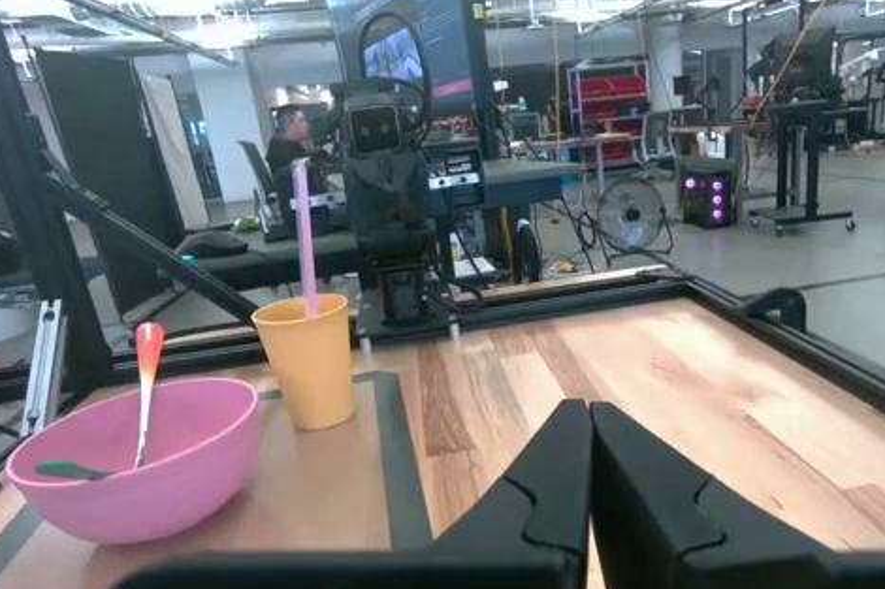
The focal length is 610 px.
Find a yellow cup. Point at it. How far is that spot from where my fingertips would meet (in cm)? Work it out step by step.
Where the fingertips would meet: at (589, 425), depth ≈ 10.9 cm
Yellow cup: at (305, 343), depth ≈ 50.1 cm
Forward = object depth - fingertip depth = 50.1 - 10.9 = 39.2 cm
Right of the fingertips ≈ -19.5 cm
Down from the fingertips ≈ 0.0 cm
Straight-line distance = √(forward² + right² + down²) = √(39.2² + (-19.5)² + 0.0²) = 43.8 cm
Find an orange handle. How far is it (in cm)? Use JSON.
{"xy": [149, 334], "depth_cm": 48.6}
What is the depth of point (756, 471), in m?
0.41
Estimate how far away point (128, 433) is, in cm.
45.5
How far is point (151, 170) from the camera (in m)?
3.39
